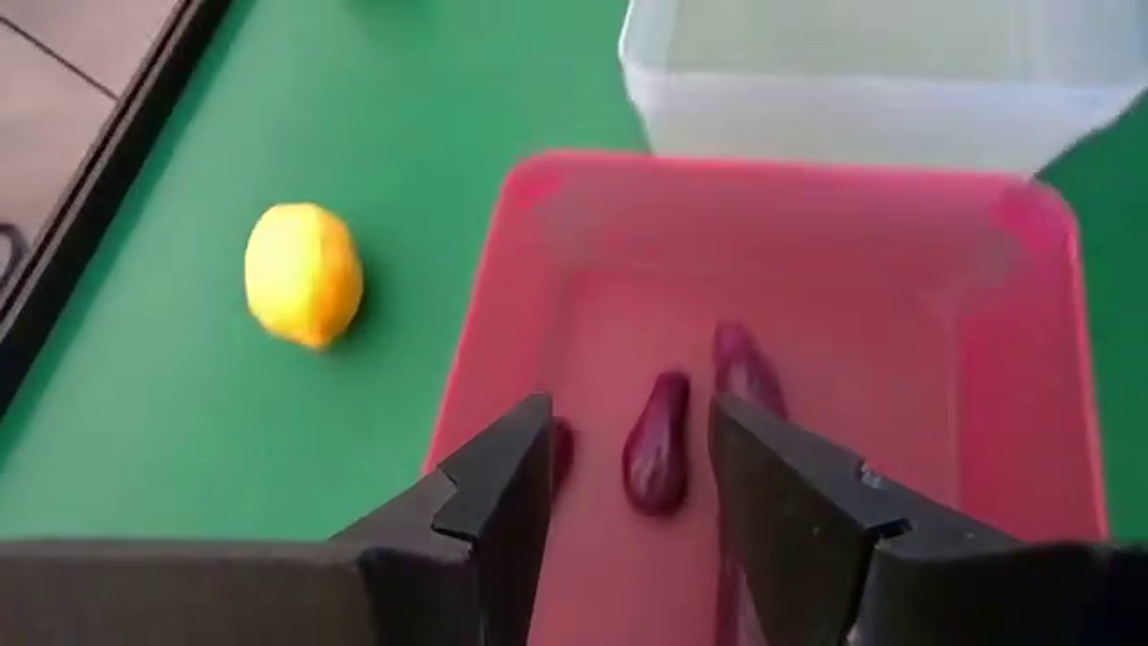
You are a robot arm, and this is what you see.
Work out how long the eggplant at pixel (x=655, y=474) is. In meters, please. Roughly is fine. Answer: ~0.05 m
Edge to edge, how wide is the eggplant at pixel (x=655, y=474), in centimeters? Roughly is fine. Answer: ~2 cm
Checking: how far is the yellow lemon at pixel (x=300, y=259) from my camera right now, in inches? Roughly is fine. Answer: ~10 in
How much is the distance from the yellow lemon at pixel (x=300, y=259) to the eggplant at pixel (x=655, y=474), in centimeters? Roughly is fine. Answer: ~18 cm
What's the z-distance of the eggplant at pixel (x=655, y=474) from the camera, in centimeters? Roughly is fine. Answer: ~21 cm
